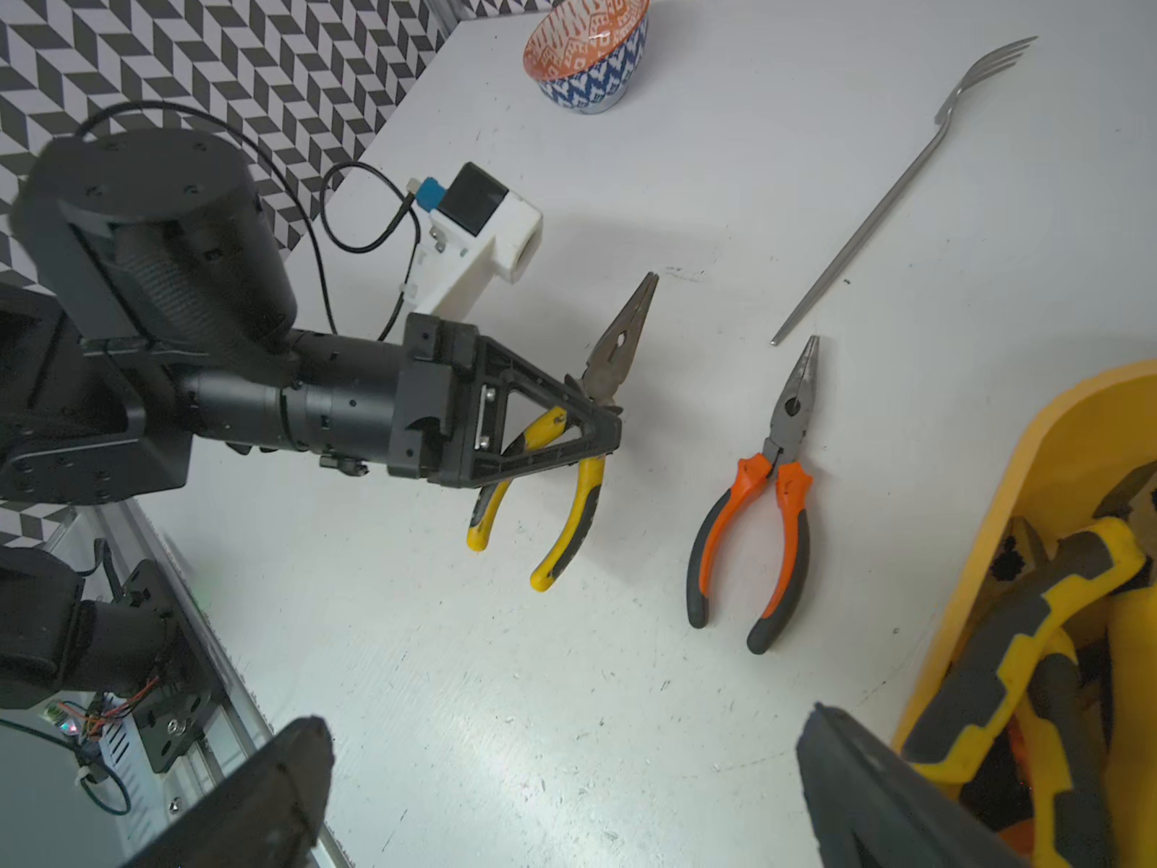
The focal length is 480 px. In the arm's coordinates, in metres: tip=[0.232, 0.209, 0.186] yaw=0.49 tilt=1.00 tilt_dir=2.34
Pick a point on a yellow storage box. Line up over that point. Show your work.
Yellow storage box: at (1034, 450)
Spot straight below the gripper: (677, 729)
Gap right in the picture ≈ 0.146 m
Gap up in the picture ≈ 0.085 m
Picture right, in the arm's axes = (cos(yaw), sin(yaw)) = (cos(0.49), sin(0.49)) = (0.882, 0.471)
Picture up, in the arm's axes = (-sin(yaw), cos(yaw)) = (-0.471, 0.882)
Move = gap right × picture right + gap up × picture up = 0.146 × (0.882, 0.471) + 0.085 × (-0.471, 0.882) = (0.089, 0.144) m
Target = tip + move = (0.232, 0.209) + (0.089, 0.144) = (0.321, 0.353) m
Length of the move = √(0.089² + 0.144²) = 0.169 m
Lined up already (within 0.02 m)? 0.169 ≥ 0.02, so no
